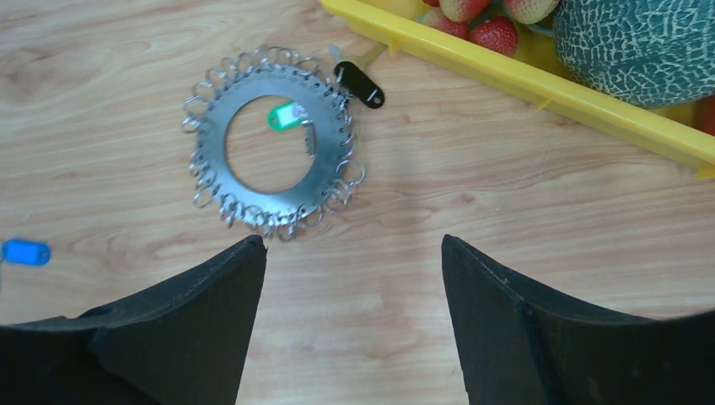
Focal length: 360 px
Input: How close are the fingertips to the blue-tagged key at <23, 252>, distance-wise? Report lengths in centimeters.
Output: ~36.6 centimeters
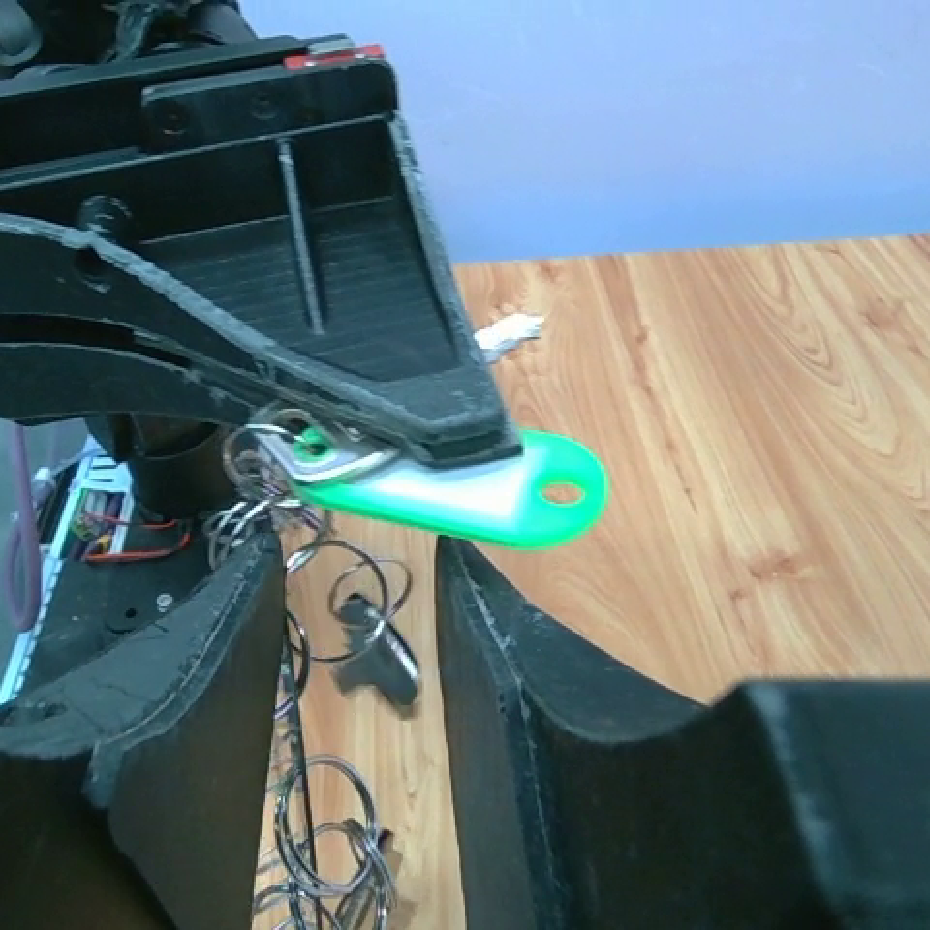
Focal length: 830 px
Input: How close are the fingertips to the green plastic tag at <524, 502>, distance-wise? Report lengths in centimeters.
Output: ~4.3 centimeters
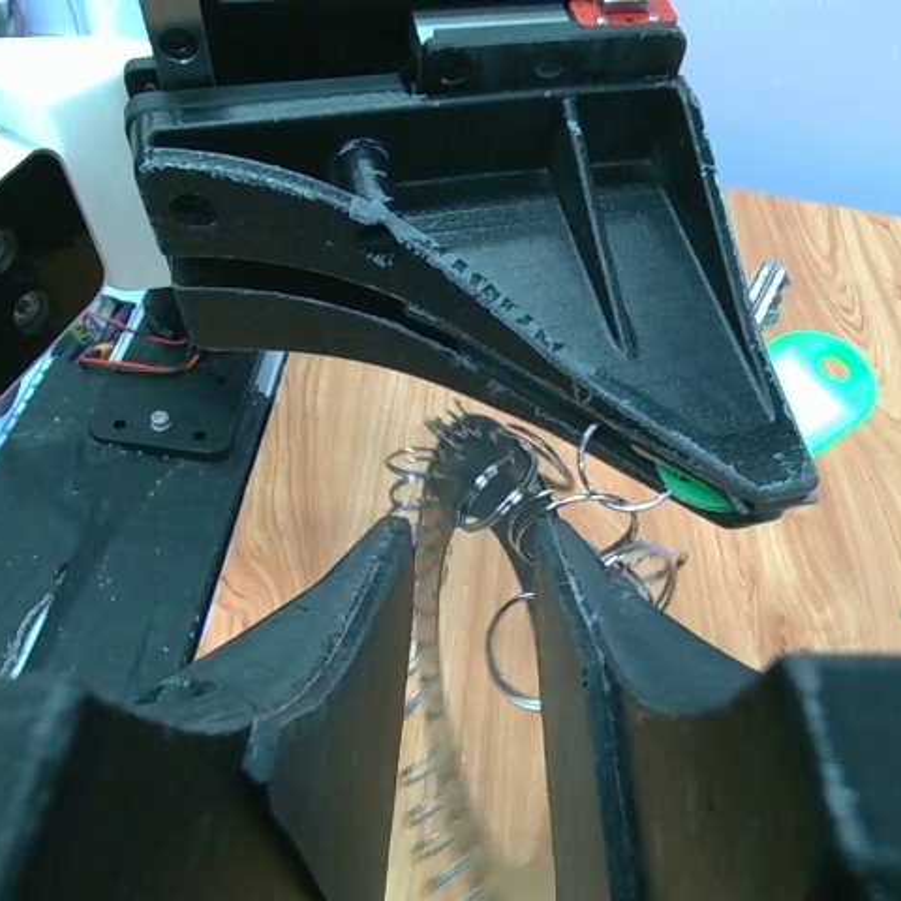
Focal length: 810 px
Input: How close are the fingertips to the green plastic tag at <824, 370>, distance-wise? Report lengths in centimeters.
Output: ~7.6 centimeters
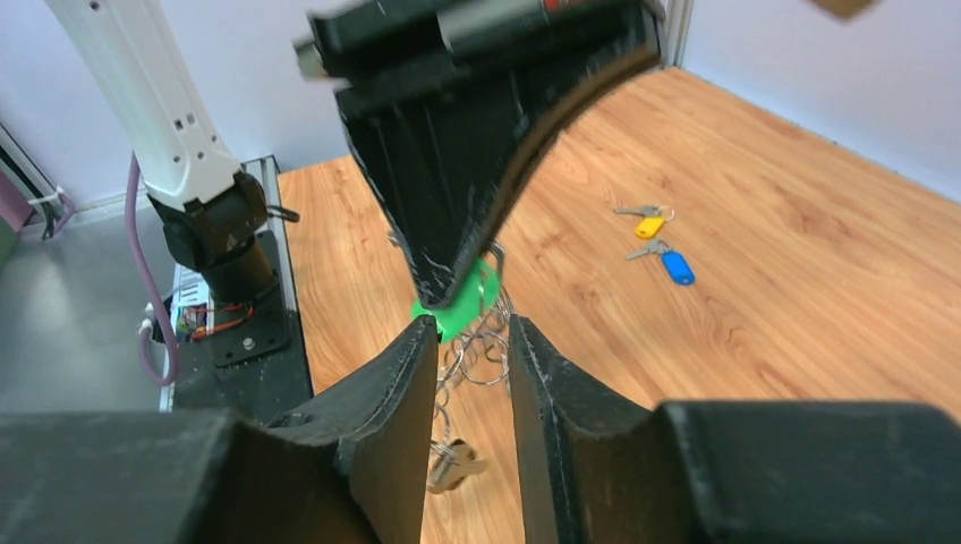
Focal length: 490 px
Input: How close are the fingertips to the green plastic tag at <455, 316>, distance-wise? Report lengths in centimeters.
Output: ~3.9 centimeters
